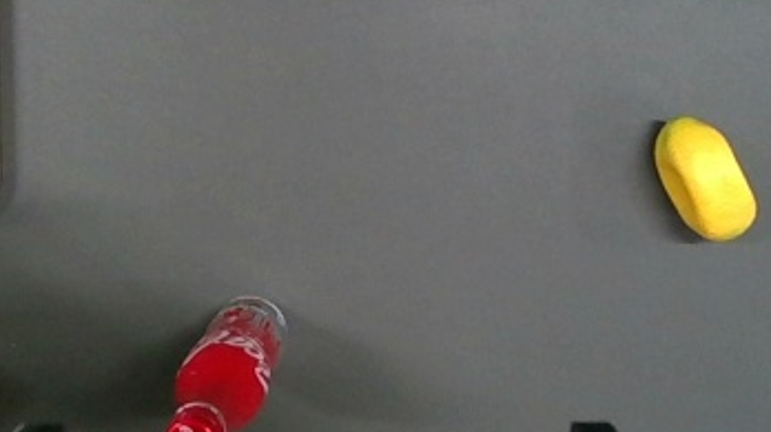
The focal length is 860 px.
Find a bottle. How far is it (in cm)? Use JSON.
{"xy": [222, 379], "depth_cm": 47.1}
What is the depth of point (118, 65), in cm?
59.3
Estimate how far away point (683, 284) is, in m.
0.599
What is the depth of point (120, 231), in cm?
60.3
